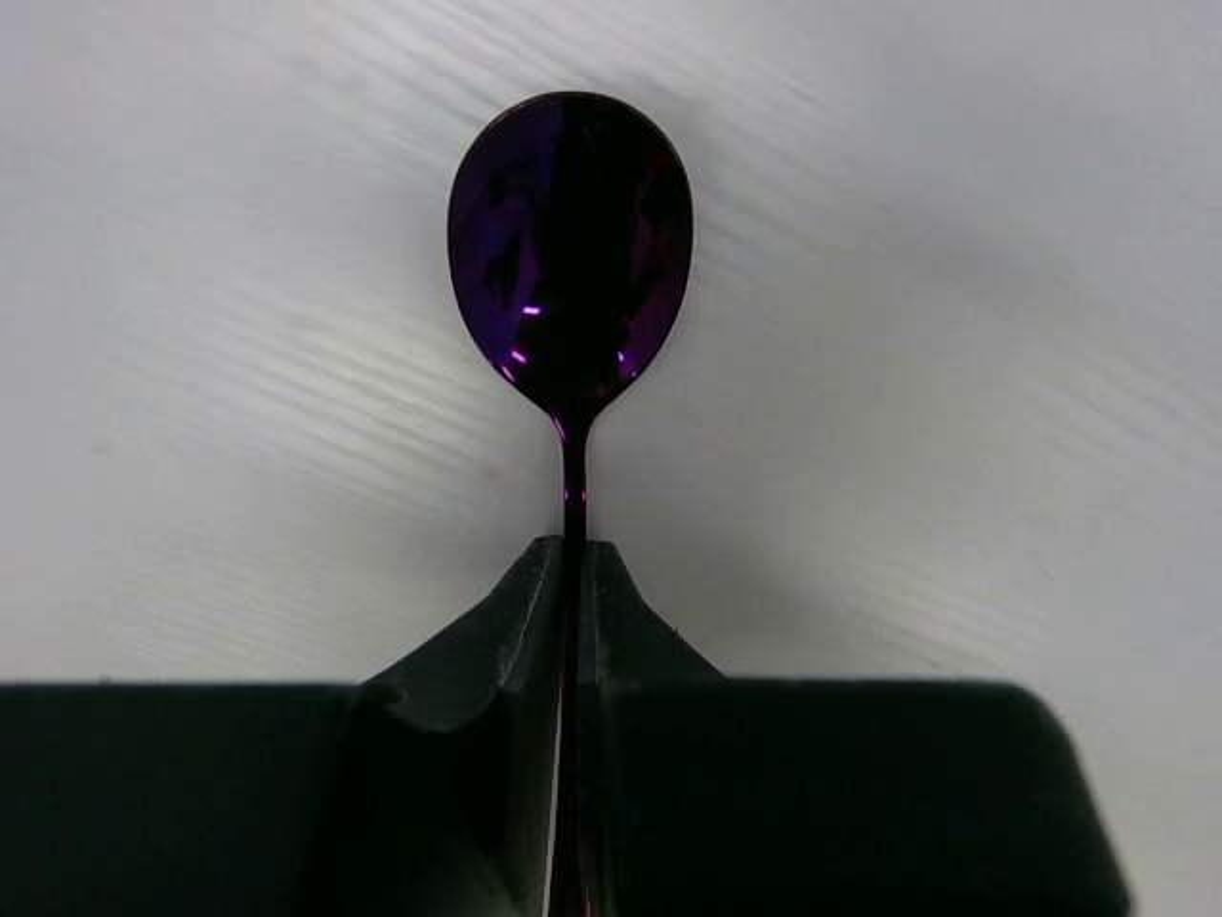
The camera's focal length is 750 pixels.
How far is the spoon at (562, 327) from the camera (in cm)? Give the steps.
Physical span ≈ 3.3 cm
Endpoints: (466, 327), (671, 327)
Span in the image = 671 - 466 = 205 px
Distance = focal length · physical span / span in the image = 750 · 3.3 / 205 = 12.1 cm
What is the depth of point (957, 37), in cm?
12.2
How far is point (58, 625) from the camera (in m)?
0.152
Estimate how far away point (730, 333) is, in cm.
13.6
